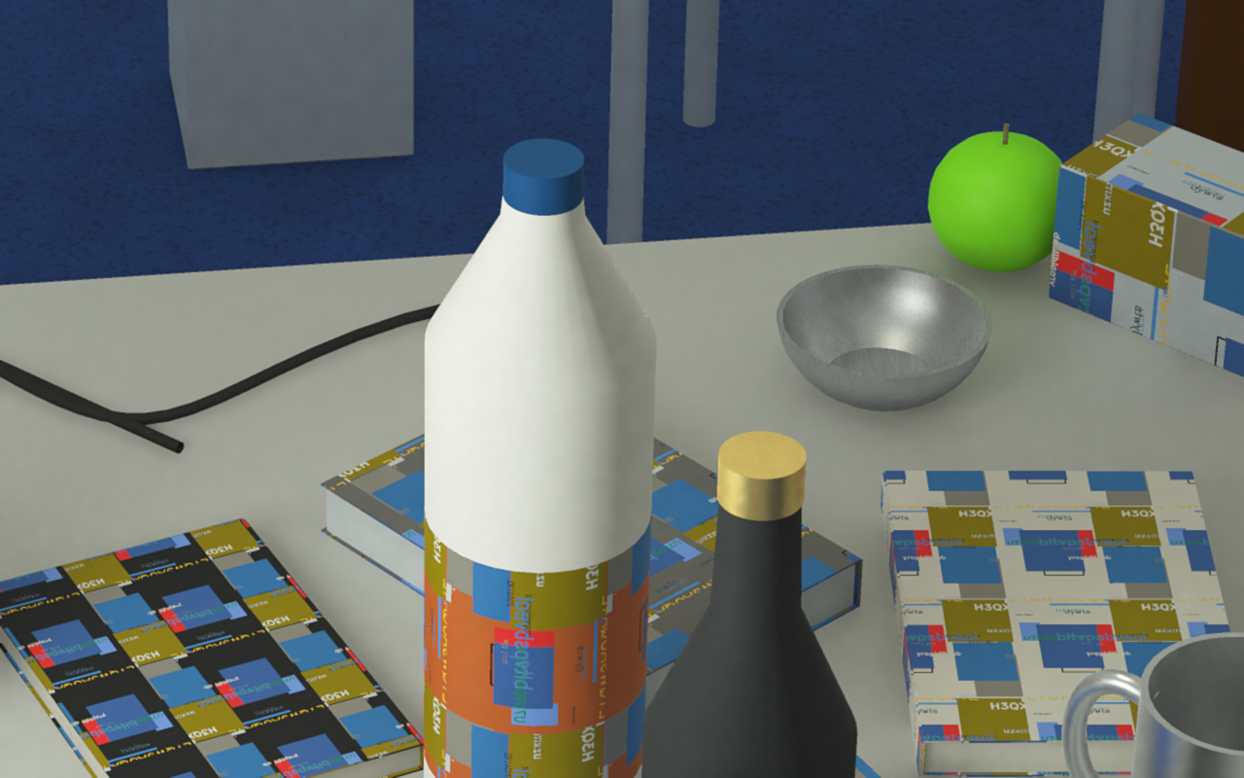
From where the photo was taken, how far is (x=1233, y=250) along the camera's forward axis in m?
2.311

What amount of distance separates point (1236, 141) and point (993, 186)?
1.992 meters

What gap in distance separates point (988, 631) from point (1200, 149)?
0.345 meters

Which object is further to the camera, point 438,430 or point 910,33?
point 910,33

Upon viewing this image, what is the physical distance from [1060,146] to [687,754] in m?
2.663

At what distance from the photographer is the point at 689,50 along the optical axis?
4354mm

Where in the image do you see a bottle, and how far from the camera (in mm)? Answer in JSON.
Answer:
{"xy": [537, 495], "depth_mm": 1899}

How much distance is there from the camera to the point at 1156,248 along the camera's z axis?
2.341m

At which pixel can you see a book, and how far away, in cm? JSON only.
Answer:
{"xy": [1038, 606], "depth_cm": 214.6}

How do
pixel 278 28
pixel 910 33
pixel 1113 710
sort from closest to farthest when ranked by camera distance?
pixel 1113 710, pixel 278 28, pixel 910 33

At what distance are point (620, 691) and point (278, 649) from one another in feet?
0.680

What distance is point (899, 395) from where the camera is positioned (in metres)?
2.277

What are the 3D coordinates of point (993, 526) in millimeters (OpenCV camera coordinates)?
(162, 60, 2197)

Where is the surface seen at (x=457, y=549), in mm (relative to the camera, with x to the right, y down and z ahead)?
(-63, 61, 1927)

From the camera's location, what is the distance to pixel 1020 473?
223.4 cm

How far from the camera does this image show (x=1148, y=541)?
2.190 metres

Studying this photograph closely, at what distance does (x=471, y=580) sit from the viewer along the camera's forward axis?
1.928 metres

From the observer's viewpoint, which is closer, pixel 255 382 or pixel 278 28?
pixel 255 382

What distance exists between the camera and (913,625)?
6.995ft
